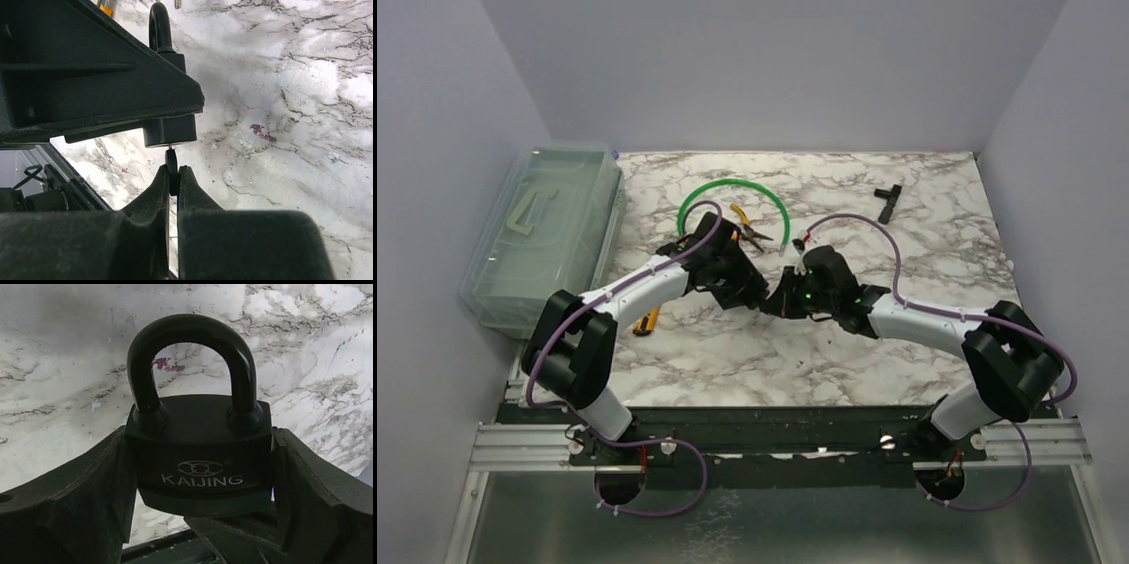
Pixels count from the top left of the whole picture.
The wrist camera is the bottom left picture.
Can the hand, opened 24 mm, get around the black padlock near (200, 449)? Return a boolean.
false
